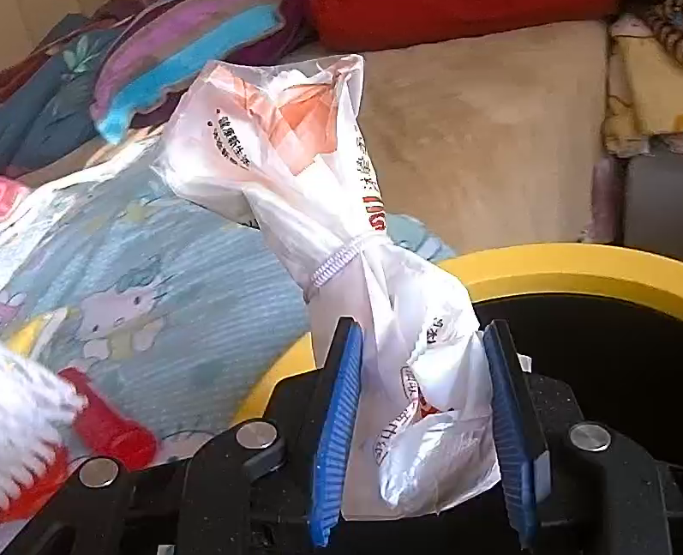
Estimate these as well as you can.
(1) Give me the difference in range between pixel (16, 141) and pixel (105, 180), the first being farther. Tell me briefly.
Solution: Approximately 18.4 cm.
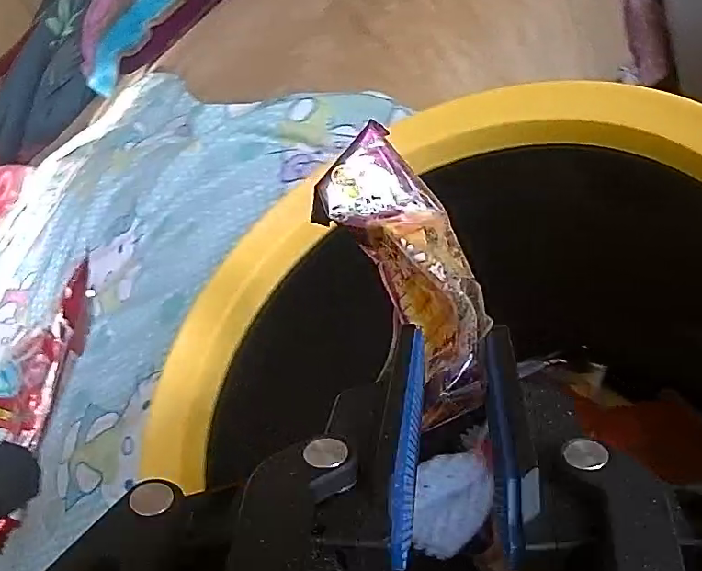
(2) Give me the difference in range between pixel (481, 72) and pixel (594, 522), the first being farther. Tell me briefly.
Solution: Approximately 34.0 cm.
